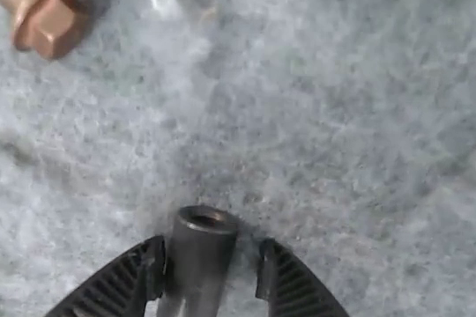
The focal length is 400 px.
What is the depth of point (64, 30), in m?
0.096
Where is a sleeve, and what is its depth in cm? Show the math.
Location: (196, 275)
Opposite edges: (166, 264), (226, 279)
Apparent size = sqrt((226 - 166)^2 + (279 - 264)^2) = 62 px
True size ≈ 1.8 cm
Depth = focal length * true size / apparent size = 400 * 1.8 / 62 = 11.6 cm
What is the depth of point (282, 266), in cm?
10.9
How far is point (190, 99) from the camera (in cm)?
10.8
